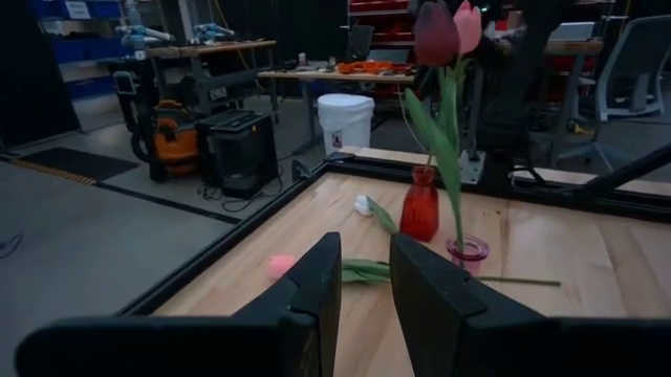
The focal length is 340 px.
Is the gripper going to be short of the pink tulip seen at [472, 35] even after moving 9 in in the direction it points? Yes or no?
Yes
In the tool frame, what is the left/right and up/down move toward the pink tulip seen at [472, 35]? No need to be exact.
Right 0.16 m / up 0.10 m
